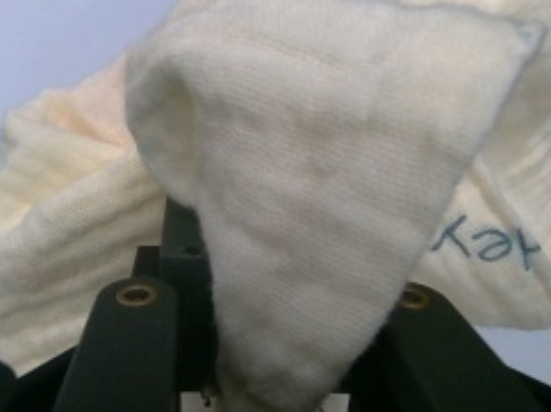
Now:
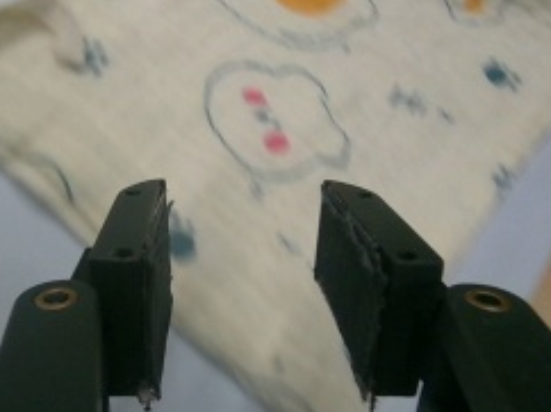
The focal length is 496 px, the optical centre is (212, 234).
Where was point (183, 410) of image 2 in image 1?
out of view
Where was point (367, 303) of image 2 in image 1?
on the gripper
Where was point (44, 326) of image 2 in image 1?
on the gripper
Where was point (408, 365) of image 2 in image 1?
on the gripper
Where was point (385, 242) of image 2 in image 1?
on the gripper
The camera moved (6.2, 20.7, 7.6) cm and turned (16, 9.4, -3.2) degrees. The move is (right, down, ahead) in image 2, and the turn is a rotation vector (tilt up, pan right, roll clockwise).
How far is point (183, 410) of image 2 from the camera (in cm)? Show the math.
Same point in image 1: out of view, so can't triangulate
Depth ≈ 13.2 cm
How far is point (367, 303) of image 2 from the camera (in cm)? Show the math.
Same point in image 1: it moves with the camera, so can't triangulate
Depth ≈ 8.6 cm
